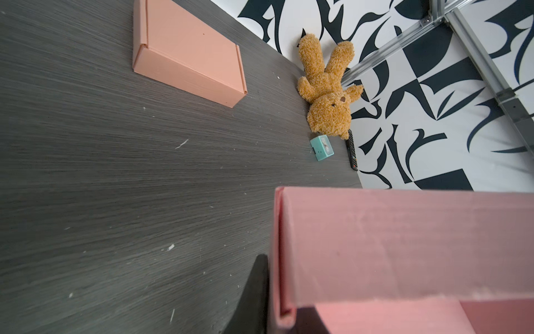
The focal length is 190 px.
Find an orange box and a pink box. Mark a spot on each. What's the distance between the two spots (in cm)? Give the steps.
Orange box: at (184, 54), depth ≈ 24.4 cm
Pink box: at (399, 261), depth ≈ 5.2 cm
Offset in the image plane ≈ 21.7 cm
Depth offset = 24.4 - 5.2 = 19.2 cm
Straight-line distance = sqrt(offset in the image plane^2 + depth offset^2) = sqrt(21.7^2 + 19.2^2) = 29.0 cm
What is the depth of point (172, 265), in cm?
19.3
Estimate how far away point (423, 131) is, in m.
0.666
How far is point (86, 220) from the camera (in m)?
0.160
